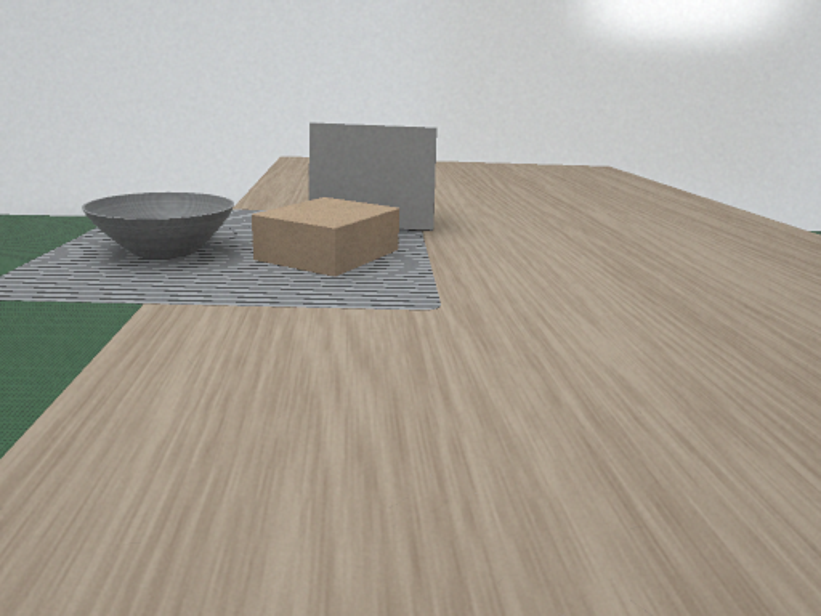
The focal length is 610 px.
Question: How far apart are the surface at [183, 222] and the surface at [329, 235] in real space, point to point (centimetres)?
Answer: 14.4 centimeters

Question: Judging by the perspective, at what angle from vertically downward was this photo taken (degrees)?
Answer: 70°

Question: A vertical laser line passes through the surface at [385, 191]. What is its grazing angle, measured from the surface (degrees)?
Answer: 16°

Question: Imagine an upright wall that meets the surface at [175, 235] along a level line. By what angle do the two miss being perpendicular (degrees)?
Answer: 51°

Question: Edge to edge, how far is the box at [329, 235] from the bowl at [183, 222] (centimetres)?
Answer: 2.9 centimeters

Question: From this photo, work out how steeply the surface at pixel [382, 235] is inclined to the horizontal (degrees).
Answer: 90°

